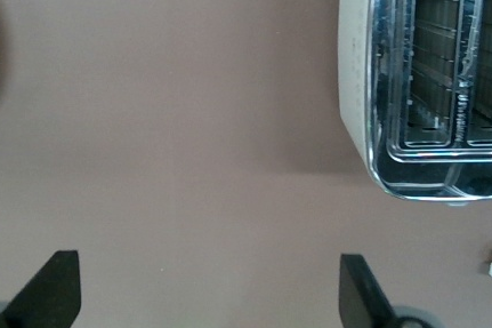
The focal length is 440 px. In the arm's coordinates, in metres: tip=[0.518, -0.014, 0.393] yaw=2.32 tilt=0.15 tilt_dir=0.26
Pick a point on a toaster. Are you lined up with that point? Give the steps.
Toaster: pixel (453, 0)
Going straight down, the gripper lands at: (252, 72)
Error right in the picture ≈ 0.167 m
Error up in the picture ≈ 0.089 m
Picture right, in the arm's axes = (cos(yaw), sin(yaw)) = (cos(2.32), sin(2.32)) = (-0.681, 0.732)
Picture up, in the arm's axes = (-sin(yaw), cos(yaw)) = (-0.732, -0.681)
Move = error right × picture right + error up × picture up = 0.167 × (-0.681, 0.732) + 0.089 × (-0.732, -0.681) = (-0.179, 0.062) m
Target = tip + move = (0.518, -0.014) + (-0.179, 0.062) = (0.339, 0.048) m
Length of the move = √((-0.179)² + 0.062²) = 0.189 m
Lined up (within 0.02 m)? 0.189 ≥ 0.02, so no
